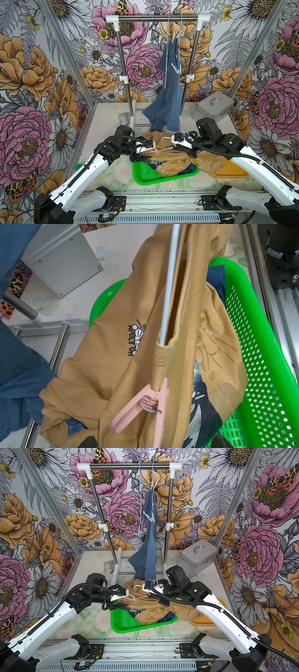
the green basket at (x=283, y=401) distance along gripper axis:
0.08 m
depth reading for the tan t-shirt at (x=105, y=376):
0.22 m
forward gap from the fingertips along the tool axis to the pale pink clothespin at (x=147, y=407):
0.03 m
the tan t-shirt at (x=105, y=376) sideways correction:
0.07 m to the left
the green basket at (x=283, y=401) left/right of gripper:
right
